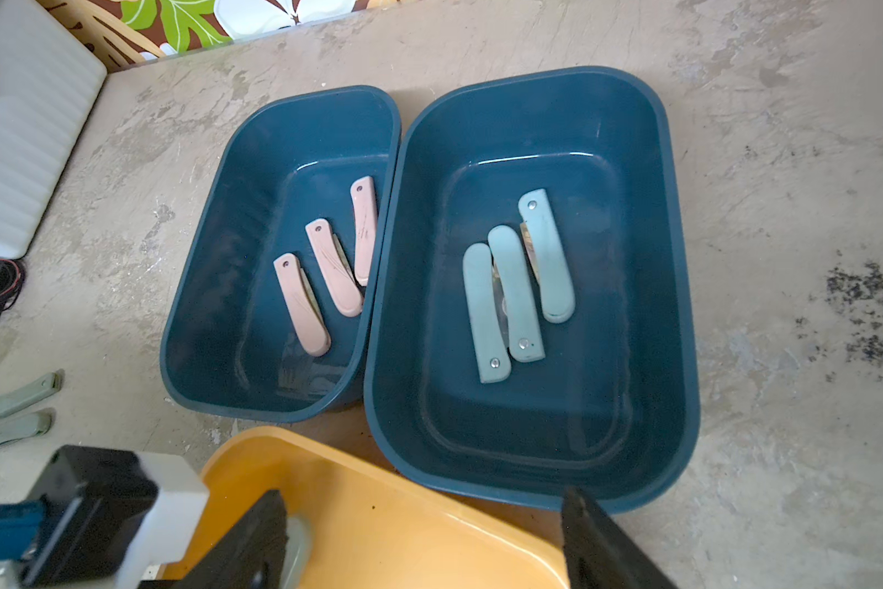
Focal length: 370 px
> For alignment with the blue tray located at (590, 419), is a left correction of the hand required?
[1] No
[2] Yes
1
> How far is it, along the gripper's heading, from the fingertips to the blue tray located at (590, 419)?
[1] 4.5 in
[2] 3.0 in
1
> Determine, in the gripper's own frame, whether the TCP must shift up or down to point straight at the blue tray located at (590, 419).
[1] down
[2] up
1
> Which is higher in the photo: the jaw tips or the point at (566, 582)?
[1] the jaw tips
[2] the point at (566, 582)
1
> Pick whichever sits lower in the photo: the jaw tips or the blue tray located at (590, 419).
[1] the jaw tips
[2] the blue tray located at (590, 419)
1
